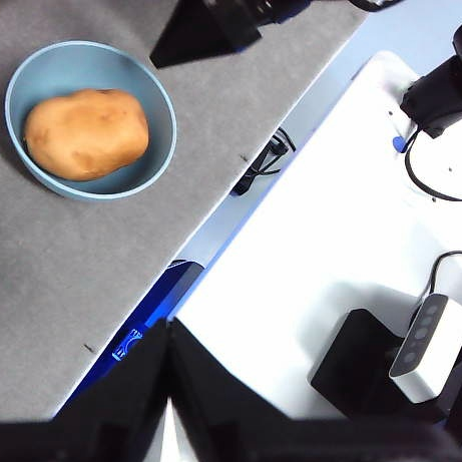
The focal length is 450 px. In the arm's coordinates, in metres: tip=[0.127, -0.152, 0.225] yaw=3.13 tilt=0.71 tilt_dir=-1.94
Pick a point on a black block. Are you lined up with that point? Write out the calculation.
Black block: pixel (360, 370)
Where the gripper would land if lowered vertically: (81, 371)
Offset right in the image: about 0.240 m
Offset up in the image: about 0.003 m
Image right, in the arm's axes = (cos(yaw), sin(yaw)) = (cos(3.13), sin(3.13)) = (-1.000, 0.012)
Image up, in the arm's axes = (-sin(yaw), cos(yaw)) = (-0.012, -1.000)
Move = offset right * image right + offset up * image up = 0.240 * (-1.000, 0.012) + 0.003 * (-0.012, -1.000) = (-0.240, 0.000) m
Goal = tip + move = (0.127, -0.152) + (-0.240, 0.000) = (-0.113, -0.152) m
Length of the move = sqrt((-0.240)^2 + 0.000^2) = 0.240 m
Lined up (within 0.02 m)? 0.240 >= 0.02, so no
